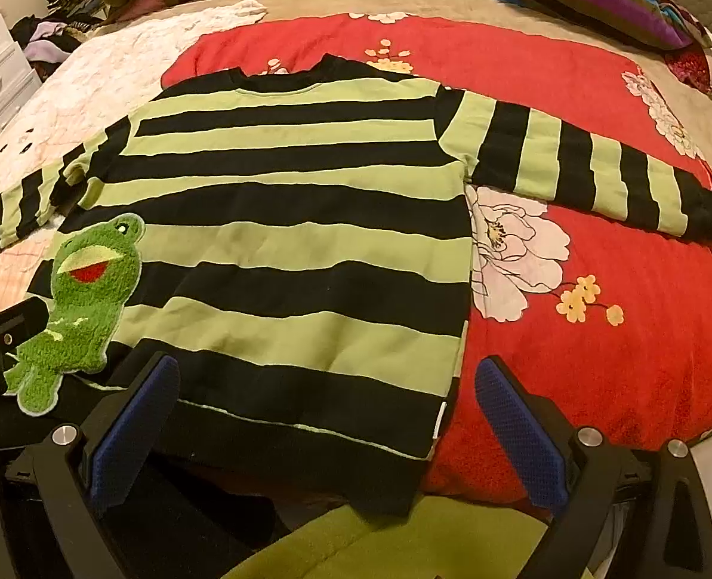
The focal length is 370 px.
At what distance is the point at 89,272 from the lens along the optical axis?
0.896ft

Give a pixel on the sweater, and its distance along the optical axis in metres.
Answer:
[295, 234], 0.296 metres

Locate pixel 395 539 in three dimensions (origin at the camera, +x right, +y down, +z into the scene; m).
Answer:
(0.029, 0.164, 0.199)

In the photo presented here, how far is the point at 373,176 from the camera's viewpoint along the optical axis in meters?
0.323

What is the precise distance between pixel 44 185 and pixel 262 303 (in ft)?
1.350

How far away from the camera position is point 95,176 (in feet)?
1.115

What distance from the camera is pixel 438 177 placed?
12.49 inches

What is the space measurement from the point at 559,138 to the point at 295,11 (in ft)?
2.011

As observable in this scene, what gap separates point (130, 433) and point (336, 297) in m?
0.192

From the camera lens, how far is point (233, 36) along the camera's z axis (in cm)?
50.3

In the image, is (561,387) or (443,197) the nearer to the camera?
(561,387)

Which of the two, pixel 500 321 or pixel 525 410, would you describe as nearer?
pixel 525 410

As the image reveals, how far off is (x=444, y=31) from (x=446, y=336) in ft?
1.701

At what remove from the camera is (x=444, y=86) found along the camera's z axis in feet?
1.340

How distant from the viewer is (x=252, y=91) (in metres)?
0.417

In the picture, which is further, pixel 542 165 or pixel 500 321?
pixel 542 165

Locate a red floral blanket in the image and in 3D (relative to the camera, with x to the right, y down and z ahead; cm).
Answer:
[599, 281], at (20.5, -0.2, 25.9)

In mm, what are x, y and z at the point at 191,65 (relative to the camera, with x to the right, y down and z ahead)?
(-252, -345, 448)

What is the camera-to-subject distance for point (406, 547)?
19.4 centimetres
